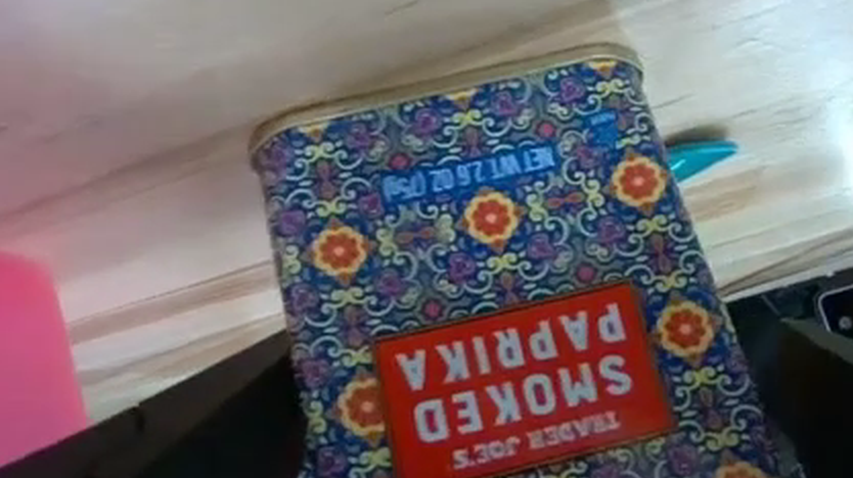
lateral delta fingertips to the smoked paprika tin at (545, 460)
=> left: 0.3 centimeters
